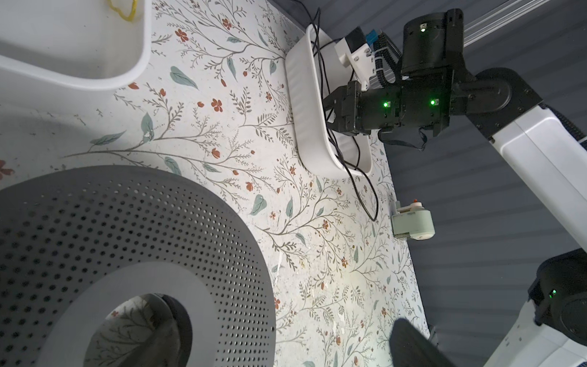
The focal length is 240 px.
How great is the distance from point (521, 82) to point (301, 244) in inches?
12.18

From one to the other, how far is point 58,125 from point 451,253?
84.0 cm

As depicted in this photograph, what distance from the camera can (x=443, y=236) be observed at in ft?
2.339

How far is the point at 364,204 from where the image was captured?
0.553 m

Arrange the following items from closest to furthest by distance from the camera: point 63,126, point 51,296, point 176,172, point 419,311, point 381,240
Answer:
point 51,296
point 63,126
point 176,172
point 381,240
point 419,311

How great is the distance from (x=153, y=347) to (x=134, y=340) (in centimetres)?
14.2

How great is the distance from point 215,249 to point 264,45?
0.348 meters

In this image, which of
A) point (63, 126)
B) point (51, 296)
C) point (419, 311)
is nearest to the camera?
point (51, 296)

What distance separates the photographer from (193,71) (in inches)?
11.21

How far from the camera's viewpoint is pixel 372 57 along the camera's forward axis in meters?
0.393

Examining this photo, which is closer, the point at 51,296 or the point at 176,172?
the point at 51,296

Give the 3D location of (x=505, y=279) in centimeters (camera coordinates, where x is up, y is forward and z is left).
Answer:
(-22.6, 62.0, -52.9)

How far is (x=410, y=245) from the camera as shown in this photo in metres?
0.765

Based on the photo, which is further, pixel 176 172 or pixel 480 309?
pixel 480 309

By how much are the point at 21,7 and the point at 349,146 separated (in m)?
0.455

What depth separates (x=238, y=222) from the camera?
0.196m

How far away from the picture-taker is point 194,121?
268mm

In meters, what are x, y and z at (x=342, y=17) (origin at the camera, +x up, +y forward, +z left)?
(0.357, 0.583, -0.113)

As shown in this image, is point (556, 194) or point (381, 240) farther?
point (381, 240)

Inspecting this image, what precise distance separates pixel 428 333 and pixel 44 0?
89.4 cm

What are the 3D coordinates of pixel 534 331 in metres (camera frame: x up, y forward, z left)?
(-0.181, 0.322, -0.314)

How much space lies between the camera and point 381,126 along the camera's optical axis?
1.210ft

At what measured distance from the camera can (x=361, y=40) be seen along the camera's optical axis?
1.244ft
